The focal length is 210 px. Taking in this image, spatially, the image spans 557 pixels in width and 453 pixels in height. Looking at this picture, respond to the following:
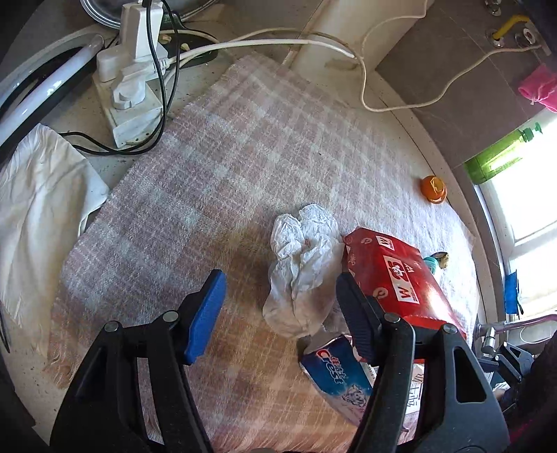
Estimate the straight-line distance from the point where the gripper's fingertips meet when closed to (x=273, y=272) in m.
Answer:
0.019

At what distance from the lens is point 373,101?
0.408 m

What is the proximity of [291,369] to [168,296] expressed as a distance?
0.379 ft

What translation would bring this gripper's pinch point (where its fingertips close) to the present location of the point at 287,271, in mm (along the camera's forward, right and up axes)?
(20, 6, -1)

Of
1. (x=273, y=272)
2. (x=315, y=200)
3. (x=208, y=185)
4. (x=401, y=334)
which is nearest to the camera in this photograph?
(x=401, y=334)

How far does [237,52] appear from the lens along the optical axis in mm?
249

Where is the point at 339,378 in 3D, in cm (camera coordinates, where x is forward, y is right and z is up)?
(14.0, 5.1, -13.1)

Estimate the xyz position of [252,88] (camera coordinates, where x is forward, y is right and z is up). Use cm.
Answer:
(23.4, -3.4, 16.9)

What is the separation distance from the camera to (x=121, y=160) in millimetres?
149

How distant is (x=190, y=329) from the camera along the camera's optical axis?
65 millimetres

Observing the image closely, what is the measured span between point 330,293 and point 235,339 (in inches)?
3.20

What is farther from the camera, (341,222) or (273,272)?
(341,222)

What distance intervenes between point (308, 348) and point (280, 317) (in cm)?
4.0

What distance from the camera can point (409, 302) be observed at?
10.7 centimetres

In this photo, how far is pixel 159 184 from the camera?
0.157 metres

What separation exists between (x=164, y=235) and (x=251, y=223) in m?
0.073

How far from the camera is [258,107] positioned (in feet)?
0.749

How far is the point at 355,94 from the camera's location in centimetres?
38.0

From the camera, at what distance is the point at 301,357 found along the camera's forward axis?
6.09 inches

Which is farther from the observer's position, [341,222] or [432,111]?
[432,111]

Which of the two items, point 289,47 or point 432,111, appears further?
point 432,111

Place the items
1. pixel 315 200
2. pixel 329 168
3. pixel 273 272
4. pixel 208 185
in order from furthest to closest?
pixel 329 168 → pixel 315 200 → pixel 208 185 → pixel 273 272

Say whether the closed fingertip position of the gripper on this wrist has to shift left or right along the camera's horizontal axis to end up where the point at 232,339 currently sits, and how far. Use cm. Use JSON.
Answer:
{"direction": "left", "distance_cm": 3.5}

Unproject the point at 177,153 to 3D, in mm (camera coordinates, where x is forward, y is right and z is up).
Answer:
(171, -92, 61)

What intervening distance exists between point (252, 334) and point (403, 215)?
266mm

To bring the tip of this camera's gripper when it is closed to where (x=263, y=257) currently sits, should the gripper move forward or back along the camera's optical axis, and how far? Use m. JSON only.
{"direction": "forward", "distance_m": 0.044}

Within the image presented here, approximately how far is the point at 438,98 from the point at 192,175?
45.8 cm
